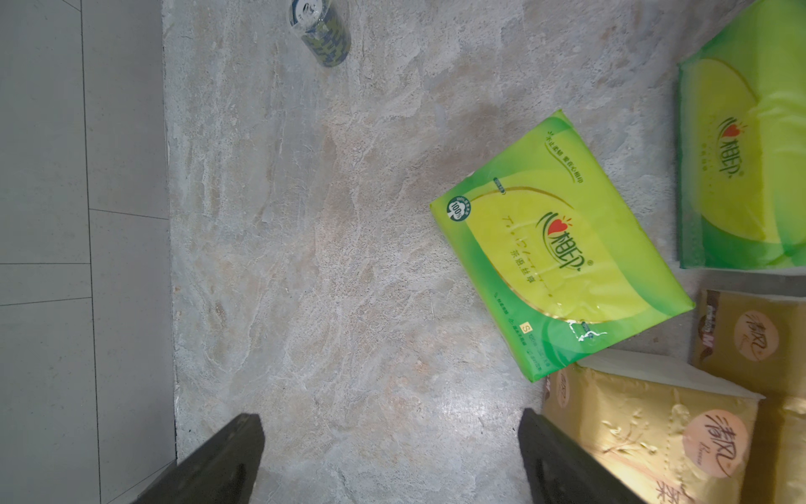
Input: The small patterned can is the target. How far do I shift sideways and vertically to align?
A) right by 6 centimetres; up by 15 centimetres
B) right by 6 centimetres; down by 15 centimetres
C) left by 6 centimetres; down by 15 centimetres
D) left by 6 centimetres; up by 15 centimetres
Output: D) left by 6 centimetres; up by 15 centimetres
Input: Where is the green pack located at [575, 282] relative to my fingertips, in my own frame?
A) right by 11 centimetres; up by 0 centimetres; forward by 8 centimetres
B) left by 11 centimetres; up by 0 centimetres; forward by 8 centimetres
Output: A) right by 11 centimetres; up by 0 centimetres; forward by 8 centimetres
Input: How far in front of the end effector tip, along its axis, is the small patterned can?
A) 13 centimetres
B) 23 centimetres
Output: B) 23 centimetres
